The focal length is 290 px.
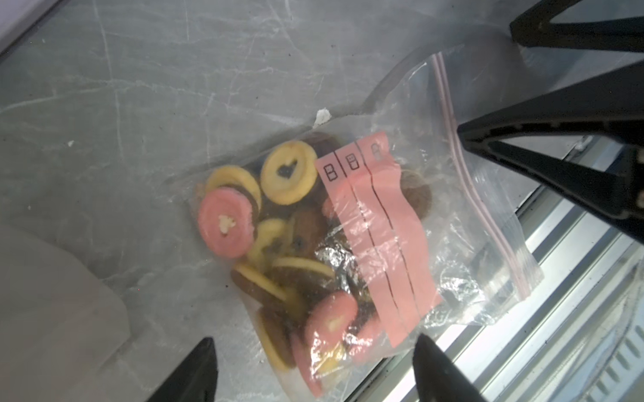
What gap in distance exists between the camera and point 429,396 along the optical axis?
0.086 m

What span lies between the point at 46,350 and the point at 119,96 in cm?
12.9

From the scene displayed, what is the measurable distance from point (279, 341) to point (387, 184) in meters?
0.083

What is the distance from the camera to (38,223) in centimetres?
14.4

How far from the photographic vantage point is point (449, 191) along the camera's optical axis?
0.172m

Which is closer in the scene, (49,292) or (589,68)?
(49,292)

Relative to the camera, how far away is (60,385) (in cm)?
15.4

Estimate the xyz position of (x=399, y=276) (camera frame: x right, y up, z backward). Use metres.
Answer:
(0.035, -0.032, -0.135)

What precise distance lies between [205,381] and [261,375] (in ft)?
0.311

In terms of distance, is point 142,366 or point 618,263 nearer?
point 142,366

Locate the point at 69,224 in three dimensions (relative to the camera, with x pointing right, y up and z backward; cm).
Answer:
(-12.9, -1.1, -14.6)

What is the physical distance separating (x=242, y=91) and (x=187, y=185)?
0.180 feet

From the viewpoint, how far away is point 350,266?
0.427 ft

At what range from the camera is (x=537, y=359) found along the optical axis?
0.198 meters

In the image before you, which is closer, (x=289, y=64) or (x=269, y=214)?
(x=269, y=214)

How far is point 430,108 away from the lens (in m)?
0.167

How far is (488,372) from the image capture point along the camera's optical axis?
19.4 cm
